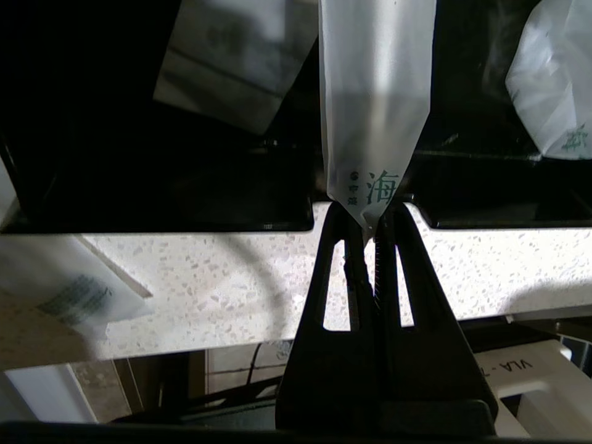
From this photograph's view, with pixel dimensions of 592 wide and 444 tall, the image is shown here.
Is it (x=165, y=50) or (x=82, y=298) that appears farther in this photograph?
(x=82, y=298)

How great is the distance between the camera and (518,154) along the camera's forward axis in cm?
17.8

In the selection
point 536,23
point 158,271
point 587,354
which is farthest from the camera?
point 587,354

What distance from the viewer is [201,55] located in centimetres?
12.8

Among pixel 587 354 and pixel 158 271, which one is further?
pixel 587 354

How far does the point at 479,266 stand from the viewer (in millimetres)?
246

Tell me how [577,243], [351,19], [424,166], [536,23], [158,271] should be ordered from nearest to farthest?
1. [351,19]
2. [536,23]
3. [424,166]
4. [158,271]
5. [577,243]

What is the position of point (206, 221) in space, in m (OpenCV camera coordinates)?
(-0.027, 0.000, 0.125)

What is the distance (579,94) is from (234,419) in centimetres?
36.1

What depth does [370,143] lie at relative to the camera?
0.11 metres

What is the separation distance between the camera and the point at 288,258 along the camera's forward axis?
21.3 cm

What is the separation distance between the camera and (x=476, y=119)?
0.16 metres

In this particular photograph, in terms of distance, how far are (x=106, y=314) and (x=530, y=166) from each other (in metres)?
0.21

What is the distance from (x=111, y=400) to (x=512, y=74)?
82.2 centimetres

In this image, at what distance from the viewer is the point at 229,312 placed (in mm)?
236

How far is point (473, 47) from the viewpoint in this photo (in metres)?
0.14

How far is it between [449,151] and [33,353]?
0.789 ft

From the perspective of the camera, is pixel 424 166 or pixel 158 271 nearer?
pixel 424 166

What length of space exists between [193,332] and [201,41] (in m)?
0.17

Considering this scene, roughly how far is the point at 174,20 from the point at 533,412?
45.5 centimetres

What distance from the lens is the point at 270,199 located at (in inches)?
5.36

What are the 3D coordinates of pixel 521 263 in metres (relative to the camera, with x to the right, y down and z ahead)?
(0.148, 0.027, 0.252)

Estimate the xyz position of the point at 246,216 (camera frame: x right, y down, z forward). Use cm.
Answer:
(-1.5, -0.2, 12.8)
